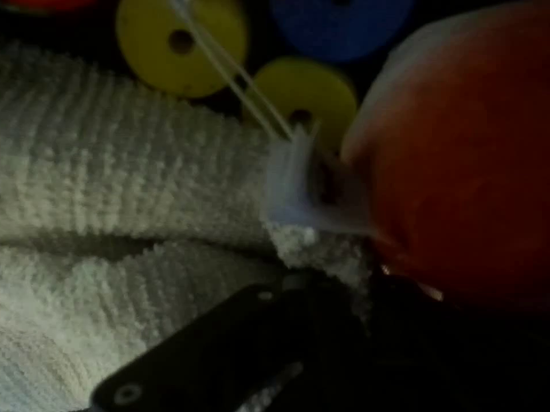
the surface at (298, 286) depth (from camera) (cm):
12.4
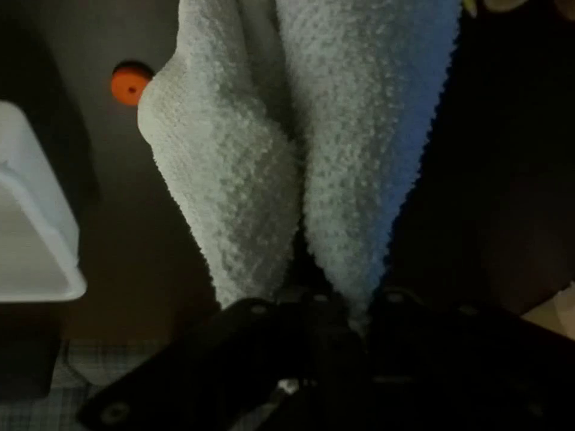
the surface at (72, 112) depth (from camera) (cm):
40.0
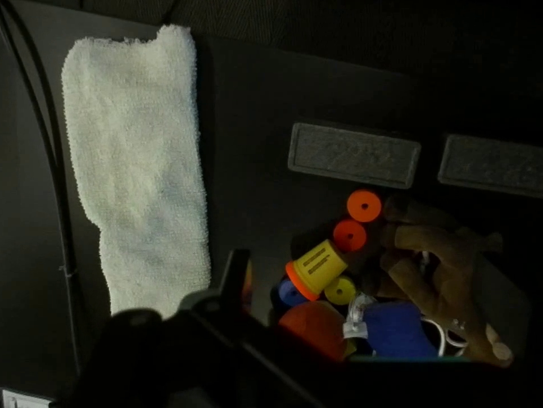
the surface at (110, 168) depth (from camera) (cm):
47.9
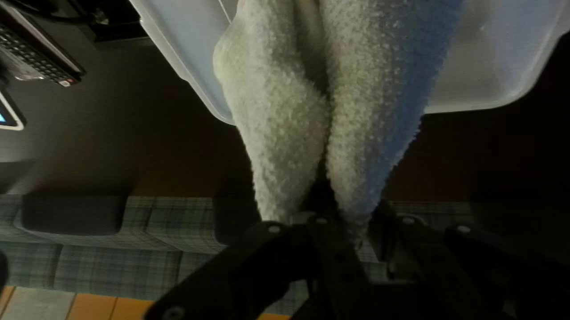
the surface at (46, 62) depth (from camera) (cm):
50.7
